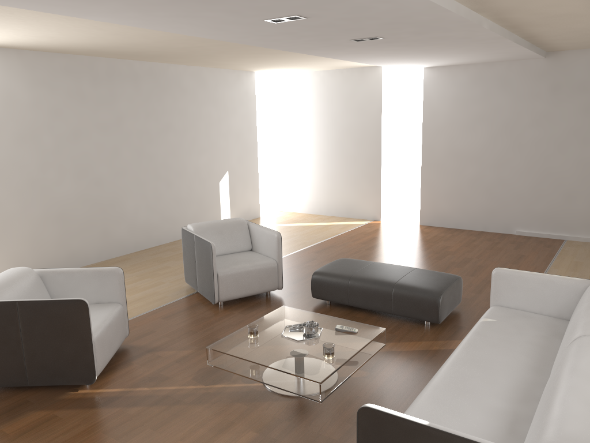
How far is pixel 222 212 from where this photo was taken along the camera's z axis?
28.2 ft

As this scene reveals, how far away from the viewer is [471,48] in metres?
5.79

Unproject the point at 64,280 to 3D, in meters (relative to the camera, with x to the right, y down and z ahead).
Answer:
(-1.82, 0.46, 4.04)

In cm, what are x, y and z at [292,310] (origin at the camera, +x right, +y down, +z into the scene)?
(-2, 70, 404)

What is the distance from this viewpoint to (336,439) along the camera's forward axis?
114 inches

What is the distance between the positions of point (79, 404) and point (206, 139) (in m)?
5.39

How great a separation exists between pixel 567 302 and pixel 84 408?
3323mm

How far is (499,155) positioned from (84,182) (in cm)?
581

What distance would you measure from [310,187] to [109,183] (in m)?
3.94

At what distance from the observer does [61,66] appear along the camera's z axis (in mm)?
6016

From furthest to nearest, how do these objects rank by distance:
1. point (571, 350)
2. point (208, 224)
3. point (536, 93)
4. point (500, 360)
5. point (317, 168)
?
point (317, 168) > point (536, 93) > point (208, 224) > point (500, 360) > point (571, 350)

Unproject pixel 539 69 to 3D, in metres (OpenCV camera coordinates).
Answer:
(3.39, -2.11, 7.09)

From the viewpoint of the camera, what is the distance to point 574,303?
139 inches

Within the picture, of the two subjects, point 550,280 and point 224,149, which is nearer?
point 550,280

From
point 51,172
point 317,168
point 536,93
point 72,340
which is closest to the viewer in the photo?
point 72,340

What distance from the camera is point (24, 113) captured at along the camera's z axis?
5704 mm

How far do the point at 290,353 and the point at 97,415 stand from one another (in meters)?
1.26

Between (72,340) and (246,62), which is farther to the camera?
(246,62)

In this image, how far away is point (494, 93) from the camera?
24.5ft

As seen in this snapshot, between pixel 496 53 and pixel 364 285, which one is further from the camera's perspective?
pixel 496 53

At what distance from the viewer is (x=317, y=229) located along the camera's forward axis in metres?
8.29

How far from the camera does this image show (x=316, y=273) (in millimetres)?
4951

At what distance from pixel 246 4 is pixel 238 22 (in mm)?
645
